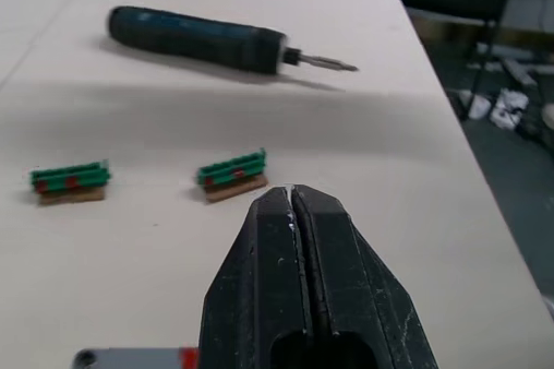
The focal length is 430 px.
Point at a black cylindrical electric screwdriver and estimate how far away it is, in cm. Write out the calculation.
Location: (256, 49)
Endpoints: (107, 21), (355, 68)
Apparent span = sqrt((355 - 107)^2 + (68 - 21)^2) = 252 px
Actual span ≈ 23.6 cm
Depth = focal length * actual span / apparent span = 430 * 23.6 / 252 = 40.3 cm
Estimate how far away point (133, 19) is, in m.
0.394
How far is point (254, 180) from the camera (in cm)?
28.2
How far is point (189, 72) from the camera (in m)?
0.382
